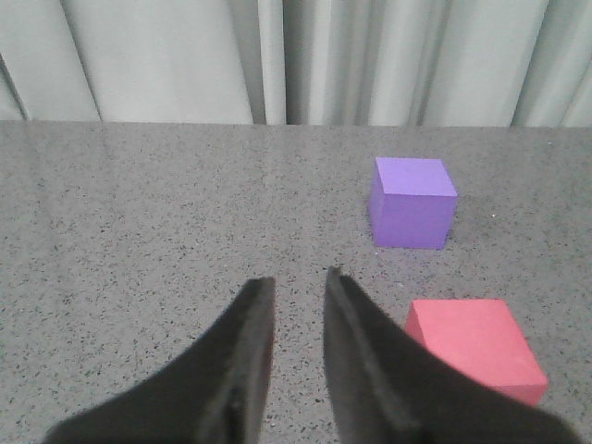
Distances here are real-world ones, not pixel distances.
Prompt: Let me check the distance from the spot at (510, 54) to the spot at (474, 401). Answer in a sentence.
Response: They're about 58.7 cm apart.

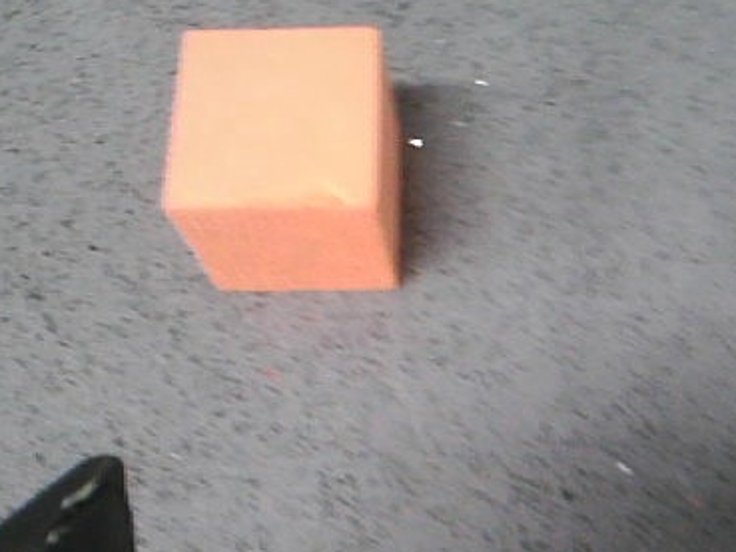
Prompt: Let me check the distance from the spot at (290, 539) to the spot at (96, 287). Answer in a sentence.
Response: They're about 11.0 cm apart.

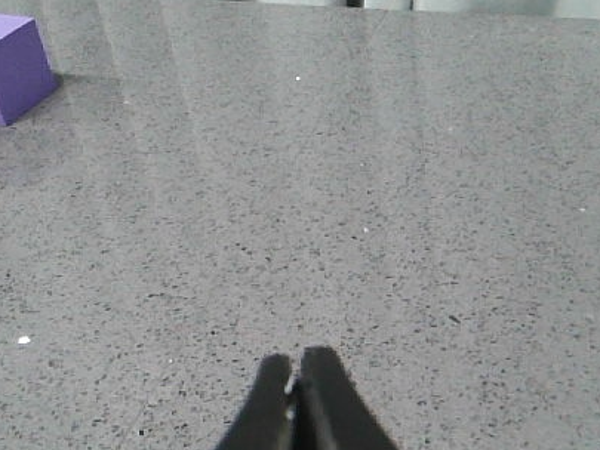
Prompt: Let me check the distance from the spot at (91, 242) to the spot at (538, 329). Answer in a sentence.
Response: They're about 24.7 cm apart.

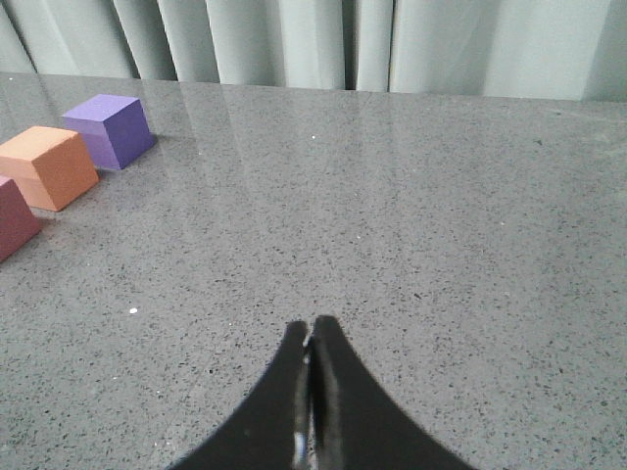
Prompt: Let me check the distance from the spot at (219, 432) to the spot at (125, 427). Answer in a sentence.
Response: They're about 25.8 cm apart.

